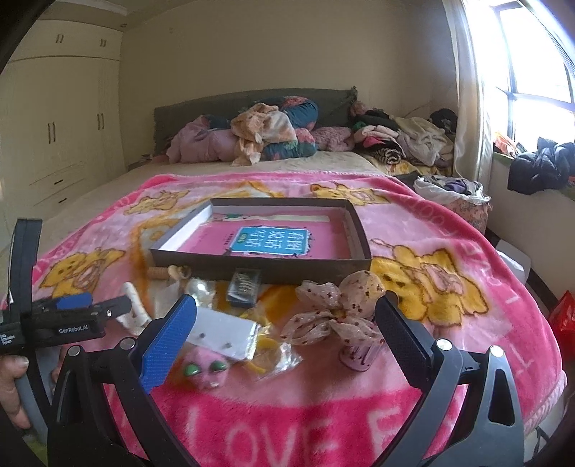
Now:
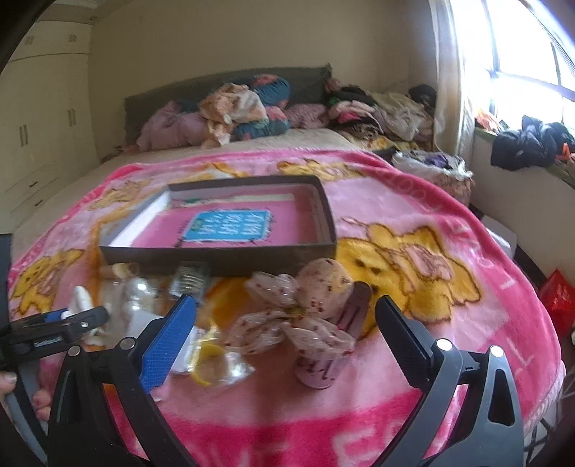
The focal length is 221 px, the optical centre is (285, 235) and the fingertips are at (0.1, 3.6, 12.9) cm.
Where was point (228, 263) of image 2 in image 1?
[277, 272]
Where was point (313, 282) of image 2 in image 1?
[354, 289]
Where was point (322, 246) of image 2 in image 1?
[359, 261]
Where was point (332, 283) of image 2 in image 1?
[369, 290]
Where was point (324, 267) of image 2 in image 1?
[363, 277]
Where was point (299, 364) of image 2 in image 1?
[343, 353]
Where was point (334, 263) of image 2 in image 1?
[371, 274]
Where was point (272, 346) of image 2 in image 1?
[322, 337]
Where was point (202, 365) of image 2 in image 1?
[258, 354]
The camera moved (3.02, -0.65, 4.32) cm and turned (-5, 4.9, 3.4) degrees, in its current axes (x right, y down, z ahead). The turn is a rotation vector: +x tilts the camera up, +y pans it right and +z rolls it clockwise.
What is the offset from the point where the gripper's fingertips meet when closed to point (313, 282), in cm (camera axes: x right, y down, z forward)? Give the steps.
Same point in image 1: (354, 289)
Lens distortion: too large to triangulate
Estimated depth: about 17.1 cm
Right of the camera = (x - centre x) * depth / focal length = (313 - 285) * 17.1 / 221 = 2.2 cm
Down from the camera = (y - centre y) * depth / focal length = (282 - 235) * 17.1 / 221 = 3.6 cm
From the fingertips = (right, down, depth) - fingertips = (2.2, 3.6, 17.1) - (0.1, 3.6, 12.9) = (2.1, 0.0, 4.2) cm
Between the fingers? no
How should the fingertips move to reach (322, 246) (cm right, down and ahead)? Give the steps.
Same point in image 1: (359, 261)
Lens distortion: too large to triangulate
Estimated depth: about 20.3 cm
Right of the camera = (x - centre x) * depth / focal length = (322 - 285) * 20.3 / 221 = 3.4 cm
Down from the camera = (y - centre y) * depth / focal length = (246 - 235) * 20.3 / 221 = 1.0 cm
From the fingertips = (right, down, depth) - fingertips = (3.4, 1.0, 20.3) - (0.1, 3.6, 12.9) = (3.3, -2.6, 7.4) cm
Between the fingers? no
